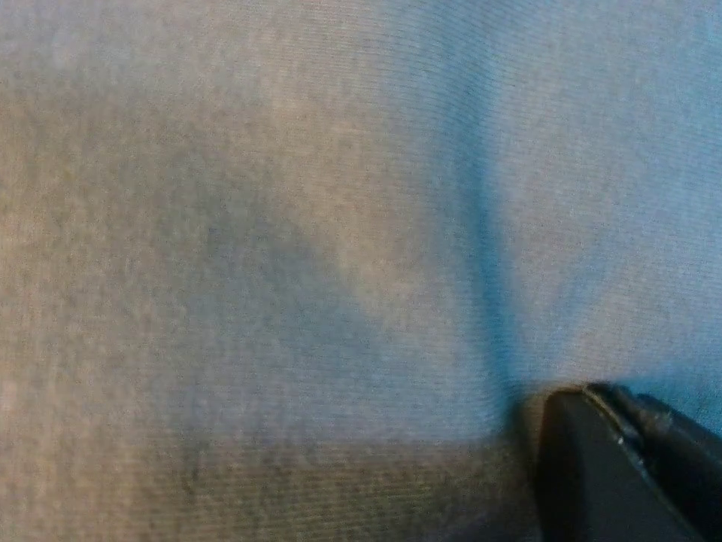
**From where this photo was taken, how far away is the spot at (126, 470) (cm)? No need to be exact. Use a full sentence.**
The camera is separated from the spot at (126, 470) by 10 cm.

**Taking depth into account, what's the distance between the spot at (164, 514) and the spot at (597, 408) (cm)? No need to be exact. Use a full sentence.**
distance from the spot at (164, 514) to the spot at (597, 408) is roughly 7 cm

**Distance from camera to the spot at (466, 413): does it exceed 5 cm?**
yes

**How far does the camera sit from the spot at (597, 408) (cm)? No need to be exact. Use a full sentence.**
The spot at (597, 408) appears at a camera distance of 11 cm.

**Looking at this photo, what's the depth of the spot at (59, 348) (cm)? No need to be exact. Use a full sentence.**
The camera sees the spot at (59, 348) at a depth of 10 cm.

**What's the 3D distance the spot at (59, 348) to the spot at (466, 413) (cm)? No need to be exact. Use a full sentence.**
Taking depth into account, the spot at (59, 348) and the spot at (466, 413) are 6 cm apart.

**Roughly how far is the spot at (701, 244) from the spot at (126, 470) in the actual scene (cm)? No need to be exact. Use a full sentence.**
The straight-line distance between the spot at (701, 244) and the spot at (126, 470) is 10 cm.

